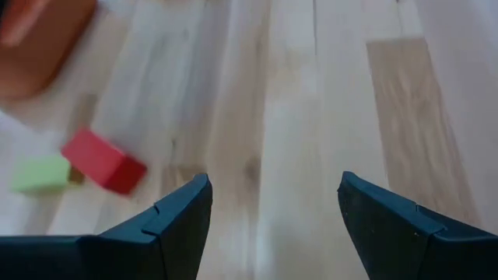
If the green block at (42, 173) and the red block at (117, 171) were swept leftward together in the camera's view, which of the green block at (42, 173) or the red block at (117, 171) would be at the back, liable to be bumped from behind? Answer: the red block
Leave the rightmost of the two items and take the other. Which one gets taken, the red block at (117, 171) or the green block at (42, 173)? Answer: the green block
